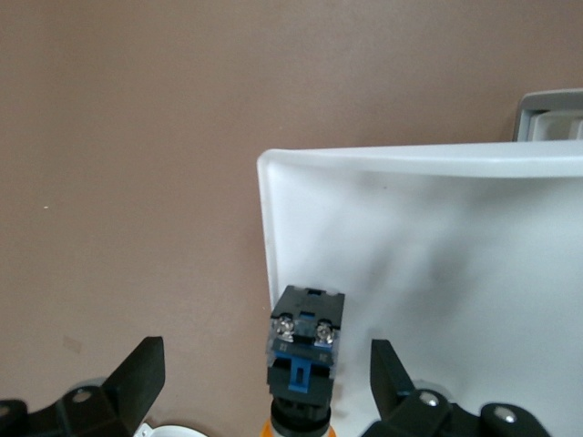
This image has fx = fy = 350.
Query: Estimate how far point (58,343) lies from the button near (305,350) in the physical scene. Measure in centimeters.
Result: 53
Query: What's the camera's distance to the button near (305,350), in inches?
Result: 7
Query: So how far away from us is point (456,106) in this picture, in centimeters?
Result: 33
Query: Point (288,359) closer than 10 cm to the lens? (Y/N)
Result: N
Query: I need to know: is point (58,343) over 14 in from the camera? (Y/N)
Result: Y
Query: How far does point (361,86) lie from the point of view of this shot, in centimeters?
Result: 34
